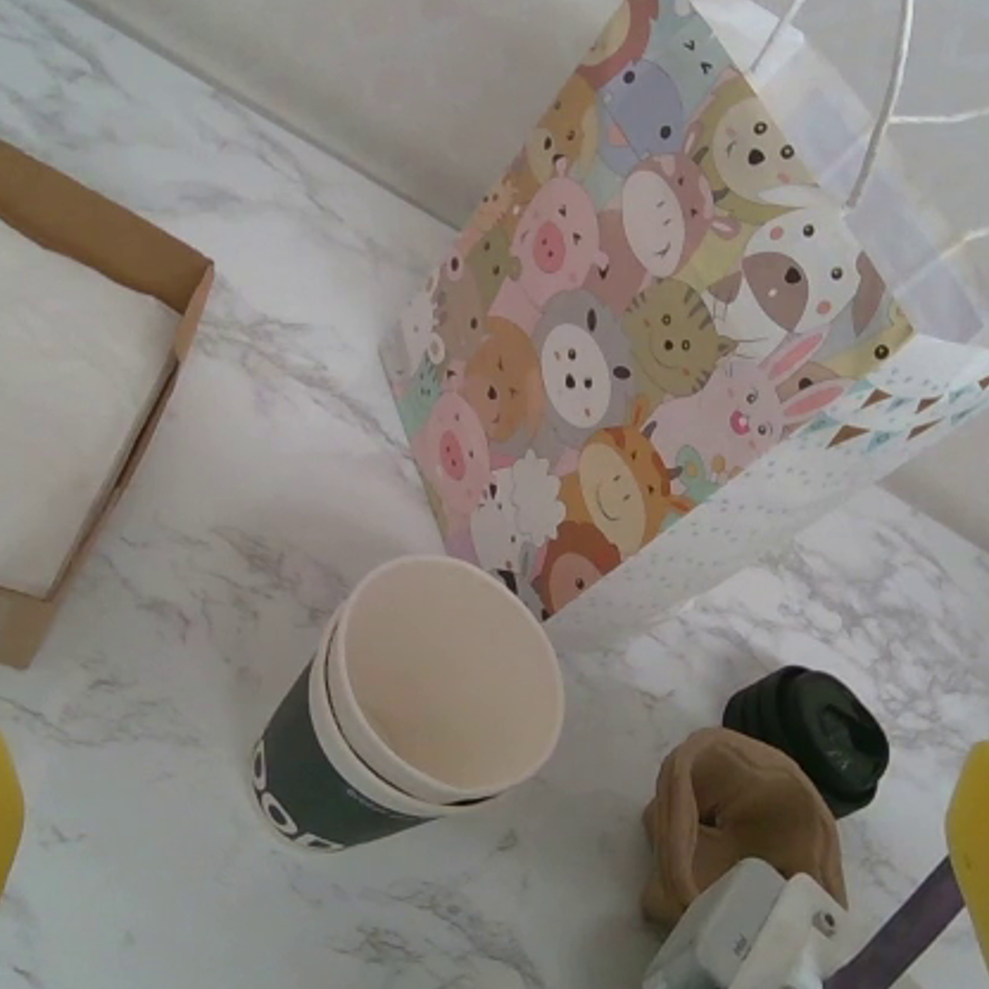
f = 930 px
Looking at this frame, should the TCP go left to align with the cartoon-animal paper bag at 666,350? no
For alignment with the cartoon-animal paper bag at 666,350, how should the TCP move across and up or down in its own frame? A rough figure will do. It's 0.07 meters right and 0.07 meters down in the gripper's frame.
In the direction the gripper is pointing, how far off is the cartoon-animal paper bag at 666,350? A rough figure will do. About 0.30 meters.
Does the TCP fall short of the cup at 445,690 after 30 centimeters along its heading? no
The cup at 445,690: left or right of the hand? I'd say left.
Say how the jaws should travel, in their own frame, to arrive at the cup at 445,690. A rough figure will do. Using the gripper's own axes, the move from the fingertips to the cup at 445,690 is 0.02 meters left, 0.17 meters down and 0.20 meters forward.
